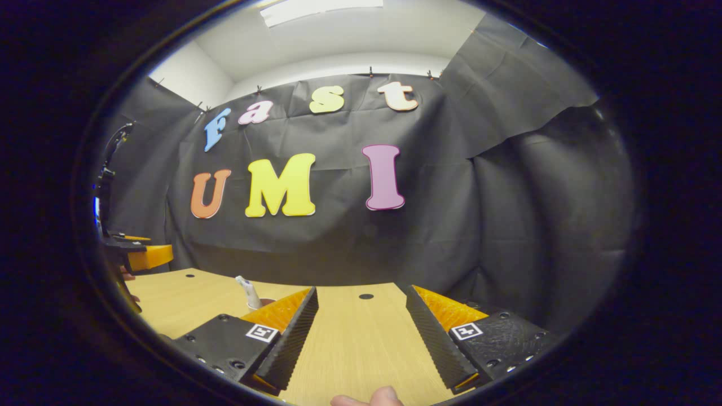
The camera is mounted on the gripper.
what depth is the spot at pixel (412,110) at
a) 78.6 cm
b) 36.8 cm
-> a
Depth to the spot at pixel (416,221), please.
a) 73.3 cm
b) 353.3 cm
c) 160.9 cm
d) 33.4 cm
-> a
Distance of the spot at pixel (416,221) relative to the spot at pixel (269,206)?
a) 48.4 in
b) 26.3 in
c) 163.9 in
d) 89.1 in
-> b
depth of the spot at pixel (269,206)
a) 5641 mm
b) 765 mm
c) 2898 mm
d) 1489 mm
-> b
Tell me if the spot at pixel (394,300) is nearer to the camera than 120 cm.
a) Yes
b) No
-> a
